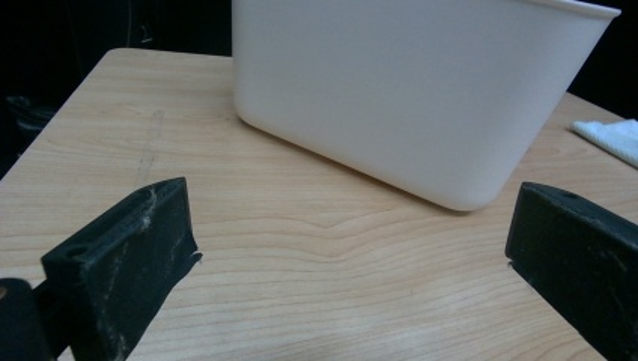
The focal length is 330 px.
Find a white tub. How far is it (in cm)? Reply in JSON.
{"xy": [413, 86], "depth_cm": 21.4}
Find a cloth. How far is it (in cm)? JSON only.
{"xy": [614, 136], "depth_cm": 44.5}
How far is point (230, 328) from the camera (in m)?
0.152
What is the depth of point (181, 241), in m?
0.084
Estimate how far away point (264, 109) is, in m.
0.282
